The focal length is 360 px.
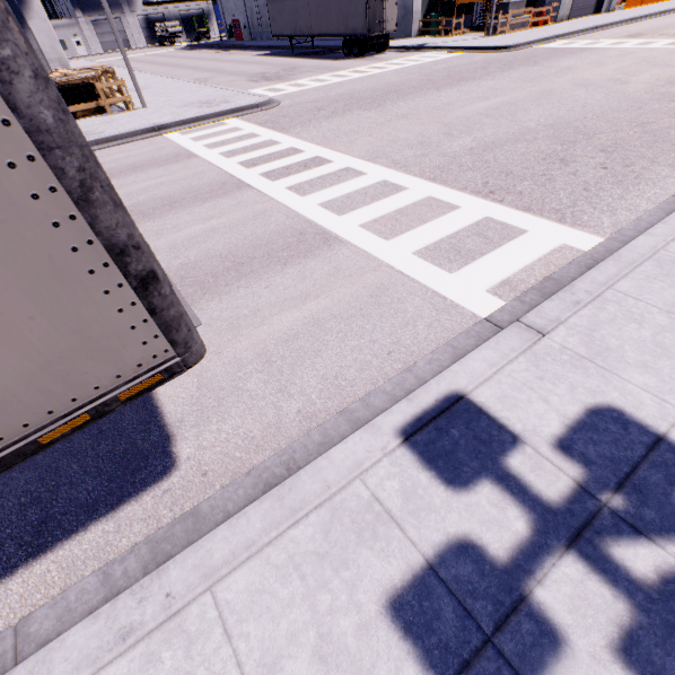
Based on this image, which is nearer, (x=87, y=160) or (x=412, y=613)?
(x=87, y=160)

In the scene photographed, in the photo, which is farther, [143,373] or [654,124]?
[654,124]

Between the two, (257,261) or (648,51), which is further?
(648,51)

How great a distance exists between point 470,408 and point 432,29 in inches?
1492

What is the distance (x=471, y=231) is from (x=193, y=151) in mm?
9639

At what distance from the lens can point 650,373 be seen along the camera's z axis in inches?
132

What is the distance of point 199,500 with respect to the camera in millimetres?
3124

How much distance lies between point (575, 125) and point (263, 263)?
9838 mm

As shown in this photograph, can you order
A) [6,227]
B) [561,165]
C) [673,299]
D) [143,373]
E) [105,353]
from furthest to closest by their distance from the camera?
[561,165]
[673,299]
[143,373]
[105,353]
[6,227]

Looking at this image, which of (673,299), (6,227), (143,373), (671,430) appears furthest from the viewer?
(673,299)

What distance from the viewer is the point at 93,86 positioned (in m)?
16.1

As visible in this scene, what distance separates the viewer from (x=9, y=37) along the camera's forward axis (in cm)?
123

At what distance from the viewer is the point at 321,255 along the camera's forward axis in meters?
6.02

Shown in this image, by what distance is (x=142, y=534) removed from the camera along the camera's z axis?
2.96 meters

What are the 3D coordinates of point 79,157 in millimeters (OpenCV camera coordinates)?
(-1053, -735, 1488)

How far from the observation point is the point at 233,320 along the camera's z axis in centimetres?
496

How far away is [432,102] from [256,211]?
10.2 metres

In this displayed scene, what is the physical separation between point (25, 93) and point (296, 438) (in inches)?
116

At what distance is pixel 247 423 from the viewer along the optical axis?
367 centimetres

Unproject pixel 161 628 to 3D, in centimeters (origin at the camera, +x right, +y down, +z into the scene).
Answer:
(-110, 183, 226)

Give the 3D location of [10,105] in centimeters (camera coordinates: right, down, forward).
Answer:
(-115, -82, 129)

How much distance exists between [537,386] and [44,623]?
14.0 feet

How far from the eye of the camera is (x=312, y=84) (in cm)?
1946
